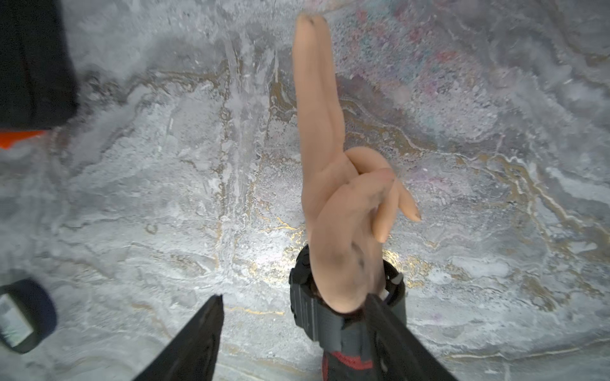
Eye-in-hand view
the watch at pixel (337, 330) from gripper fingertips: 1.4 in
